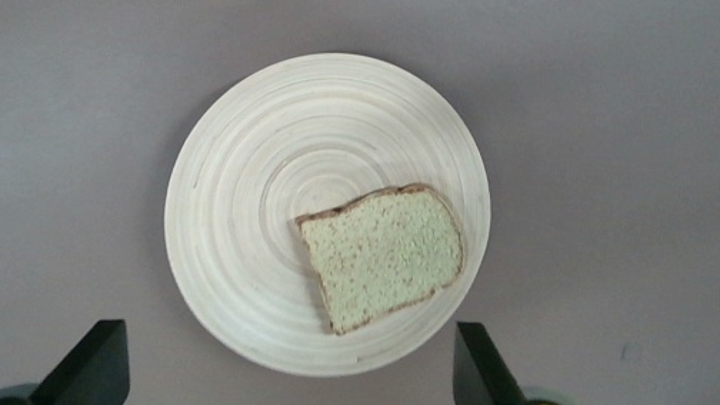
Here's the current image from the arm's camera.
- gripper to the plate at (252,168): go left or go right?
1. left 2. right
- 1. left
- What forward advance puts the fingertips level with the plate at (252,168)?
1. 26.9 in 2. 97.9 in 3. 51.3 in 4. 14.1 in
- 4. 14.1 in
